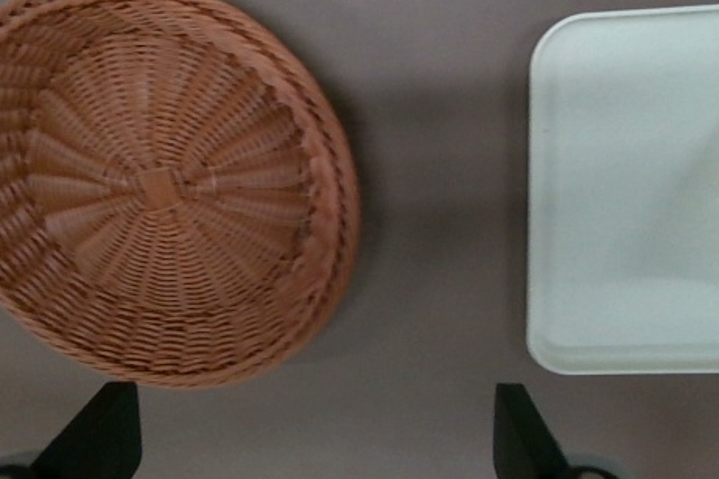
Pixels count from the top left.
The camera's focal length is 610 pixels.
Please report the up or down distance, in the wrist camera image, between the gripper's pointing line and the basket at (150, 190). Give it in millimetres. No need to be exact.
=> up 10
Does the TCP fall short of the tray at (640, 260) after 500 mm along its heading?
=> no
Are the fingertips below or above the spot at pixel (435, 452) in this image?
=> above
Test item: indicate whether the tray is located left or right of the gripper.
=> right
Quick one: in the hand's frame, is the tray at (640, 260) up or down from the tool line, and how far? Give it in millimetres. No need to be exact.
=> down 38
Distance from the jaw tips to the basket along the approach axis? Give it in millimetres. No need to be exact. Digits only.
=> 288
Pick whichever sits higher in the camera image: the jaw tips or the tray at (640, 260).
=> the tray at (640, 260)
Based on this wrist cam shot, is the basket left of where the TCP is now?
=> yes
